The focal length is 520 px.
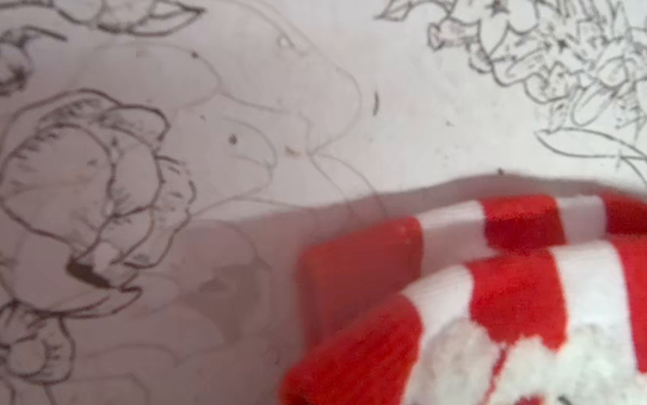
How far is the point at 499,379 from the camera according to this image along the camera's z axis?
100mm

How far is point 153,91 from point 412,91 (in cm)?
4.5

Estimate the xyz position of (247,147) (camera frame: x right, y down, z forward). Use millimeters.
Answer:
(-12, -9, 88)

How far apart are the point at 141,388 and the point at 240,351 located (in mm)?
16

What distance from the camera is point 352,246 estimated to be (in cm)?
9.5

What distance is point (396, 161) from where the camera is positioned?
9.7cm

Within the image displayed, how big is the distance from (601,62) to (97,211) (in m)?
0.103

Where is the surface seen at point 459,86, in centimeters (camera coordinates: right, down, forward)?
(2.6, -2.1, 9.8)

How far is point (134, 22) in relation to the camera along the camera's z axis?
0.259 feet

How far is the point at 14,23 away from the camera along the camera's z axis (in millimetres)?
74

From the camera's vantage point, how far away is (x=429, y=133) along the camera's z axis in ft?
0.321

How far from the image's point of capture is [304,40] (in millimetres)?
87

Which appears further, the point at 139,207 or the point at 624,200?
the point at 624,200

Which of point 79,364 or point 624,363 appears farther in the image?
point 624,363

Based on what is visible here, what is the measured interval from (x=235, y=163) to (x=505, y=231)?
2.16 inches

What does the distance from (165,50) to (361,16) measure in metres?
0.033

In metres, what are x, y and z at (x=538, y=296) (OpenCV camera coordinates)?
(0.042, 0.017, 0.098)

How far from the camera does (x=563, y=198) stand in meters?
0.108

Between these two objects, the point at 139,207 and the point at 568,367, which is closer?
the point at 139,207

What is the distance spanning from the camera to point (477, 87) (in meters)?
0.100
